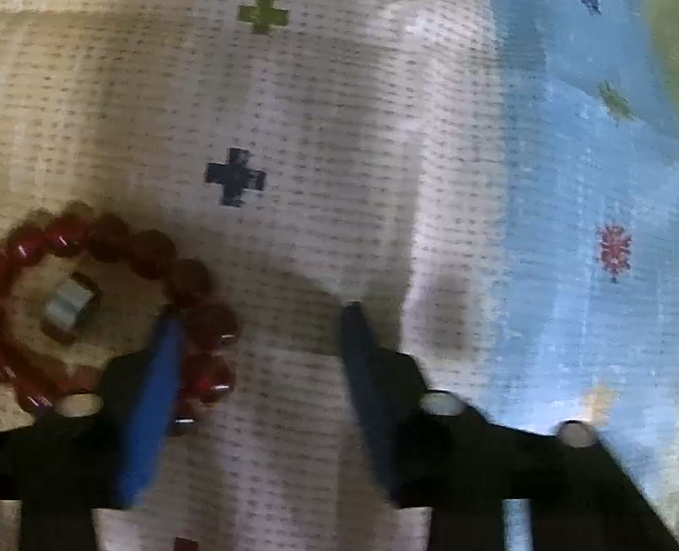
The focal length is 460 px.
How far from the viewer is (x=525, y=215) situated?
0.459 ft

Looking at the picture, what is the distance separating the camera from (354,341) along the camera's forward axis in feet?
0.357

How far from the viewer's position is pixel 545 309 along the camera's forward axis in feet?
0.457

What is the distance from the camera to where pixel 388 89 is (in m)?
0.133

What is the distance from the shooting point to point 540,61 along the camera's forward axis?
15.0 cm

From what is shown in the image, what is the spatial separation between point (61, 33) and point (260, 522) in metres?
0.162

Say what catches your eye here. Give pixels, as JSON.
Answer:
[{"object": "red bracelet", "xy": [99, 312]}]

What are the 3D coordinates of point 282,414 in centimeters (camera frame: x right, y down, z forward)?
(-1.4, 3.7, 11.8)

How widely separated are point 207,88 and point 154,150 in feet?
0.080

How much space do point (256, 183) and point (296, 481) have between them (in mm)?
83

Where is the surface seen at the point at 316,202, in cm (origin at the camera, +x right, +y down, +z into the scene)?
(-0.6, -2.0, 12.5)

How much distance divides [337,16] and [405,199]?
0.211 feet

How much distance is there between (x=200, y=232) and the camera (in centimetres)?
11.8

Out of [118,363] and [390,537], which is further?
[390,537]

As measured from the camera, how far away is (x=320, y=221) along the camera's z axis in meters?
0.125

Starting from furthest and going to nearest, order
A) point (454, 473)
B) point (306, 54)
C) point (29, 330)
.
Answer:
point (306, 54), point (29, 330), point (454, 473)

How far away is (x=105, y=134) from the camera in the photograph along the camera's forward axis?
11.5cm

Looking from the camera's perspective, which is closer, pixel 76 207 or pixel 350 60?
pixel 76 207
